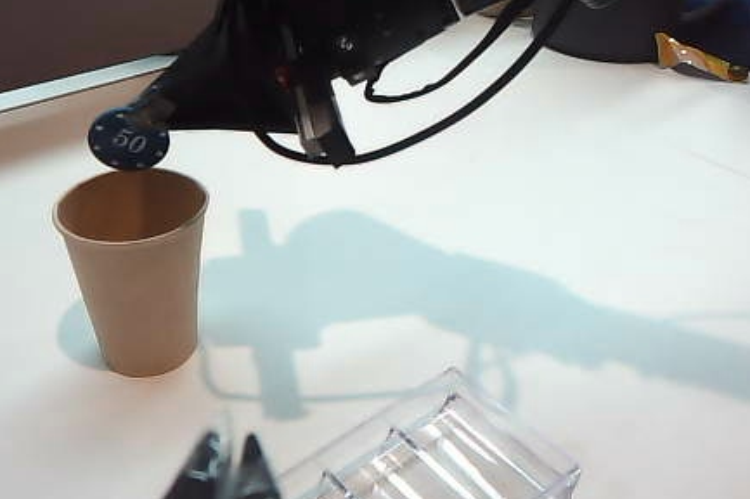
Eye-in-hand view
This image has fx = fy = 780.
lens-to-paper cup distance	37.3 centimeters
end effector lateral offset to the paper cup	7.3 centimeters to the left
